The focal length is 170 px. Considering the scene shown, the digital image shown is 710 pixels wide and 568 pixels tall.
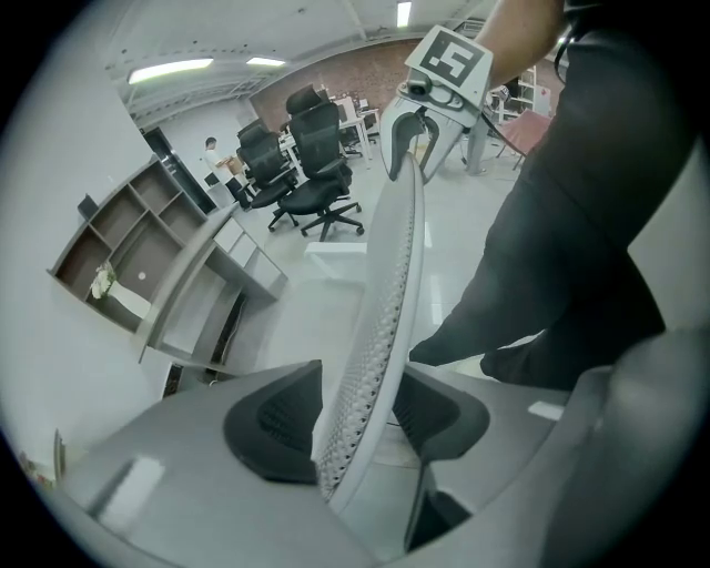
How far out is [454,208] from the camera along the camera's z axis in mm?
1397

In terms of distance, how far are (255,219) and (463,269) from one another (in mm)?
2970

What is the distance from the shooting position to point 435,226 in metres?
1.315

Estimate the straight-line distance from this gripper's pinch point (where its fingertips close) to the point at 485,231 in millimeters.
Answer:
1583

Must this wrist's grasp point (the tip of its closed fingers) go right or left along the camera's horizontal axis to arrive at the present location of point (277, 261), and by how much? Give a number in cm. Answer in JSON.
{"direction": "left", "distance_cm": 78.7}

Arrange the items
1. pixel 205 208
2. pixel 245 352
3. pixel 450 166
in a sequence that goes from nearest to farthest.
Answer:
pixel 245 352 → pixel 450 166 → pixel 205 208

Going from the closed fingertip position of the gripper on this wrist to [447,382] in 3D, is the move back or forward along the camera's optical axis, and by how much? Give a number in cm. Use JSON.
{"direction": "back", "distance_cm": 4.9}

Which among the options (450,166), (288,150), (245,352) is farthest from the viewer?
(288,150)

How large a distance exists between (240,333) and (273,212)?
1.749 meters

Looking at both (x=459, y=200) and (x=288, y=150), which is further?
(x=288, y=150)

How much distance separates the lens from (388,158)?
0.196 meters

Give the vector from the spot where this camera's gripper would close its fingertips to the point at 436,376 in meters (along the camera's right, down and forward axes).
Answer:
(0.030, -0.010, -0.043)

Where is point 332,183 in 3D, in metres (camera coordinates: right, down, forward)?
(-0.176, -0.785, 1.201)

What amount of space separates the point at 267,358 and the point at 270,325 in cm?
25.8

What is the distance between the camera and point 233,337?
120.7 cm

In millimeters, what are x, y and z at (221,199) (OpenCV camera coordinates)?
(-3136, -1976, 3079)

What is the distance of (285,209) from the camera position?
1283 mm

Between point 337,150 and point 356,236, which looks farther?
point 356,236

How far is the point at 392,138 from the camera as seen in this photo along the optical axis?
0.592 ft

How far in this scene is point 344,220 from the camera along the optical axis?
1471 millimetres

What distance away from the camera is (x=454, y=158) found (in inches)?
80.71

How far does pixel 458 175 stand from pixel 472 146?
0.416 m

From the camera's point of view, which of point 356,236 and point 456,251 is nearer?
point 456,251

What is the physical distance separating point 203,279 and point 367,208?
5.423 feet

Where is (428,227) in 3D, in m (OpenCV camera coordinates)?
(0.636, -0.471, 1.328)

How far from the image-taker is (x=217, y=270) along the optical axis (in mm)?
1042

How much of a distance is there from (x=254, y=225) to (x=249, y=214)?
2.333ft
